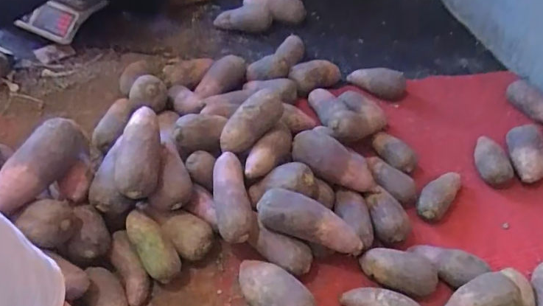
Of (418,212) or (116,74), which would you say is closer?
(418,212)

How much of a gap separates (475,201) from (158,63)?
0.836m

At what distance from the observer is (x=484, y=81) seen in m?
1.117

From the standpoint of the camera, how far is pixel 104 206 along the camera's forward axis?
73.3 centimetres

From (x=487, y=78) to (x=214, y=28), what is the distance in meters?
0.762

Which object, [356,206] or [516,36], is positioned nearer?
[356,206]

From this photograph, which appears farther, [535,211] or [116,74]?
[116,74]

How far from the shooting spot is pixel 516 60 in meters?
1.153

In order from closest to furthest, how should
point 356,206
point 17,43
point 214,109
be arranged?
point 356,206 → point 214,109 → point 17,43

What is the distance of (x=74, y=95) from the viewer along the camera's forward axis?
103.7 centimetres

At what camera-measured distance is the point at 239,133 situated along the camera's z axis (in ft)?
2.705

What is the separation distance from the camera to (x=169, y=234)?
2.474 feet

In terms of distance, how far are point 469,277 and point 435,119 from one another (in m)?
0.448

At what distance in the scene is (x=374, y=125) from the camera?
3.186 ft

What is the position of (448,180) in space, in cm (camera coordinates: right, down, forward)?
(36.8, 5.7, 88.8)

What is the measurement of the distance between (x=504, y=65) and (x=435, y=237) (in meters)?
0.626

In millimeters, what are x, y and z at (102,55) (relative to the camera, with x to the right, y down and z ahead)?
(-441, -254, 1113)

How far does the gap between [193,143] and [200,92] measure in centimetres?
22.4

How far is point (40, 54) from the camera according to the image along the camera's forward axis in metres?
1.080

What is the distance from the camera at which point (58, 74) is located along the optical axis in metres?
1.033

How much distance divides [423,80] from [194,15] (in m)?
0.680

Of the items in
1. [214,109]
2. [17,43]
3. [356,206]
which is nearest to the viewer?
[356,206]

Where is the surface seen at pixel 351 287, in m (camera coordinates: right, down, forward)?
(0.144, 0.242, 0.764)
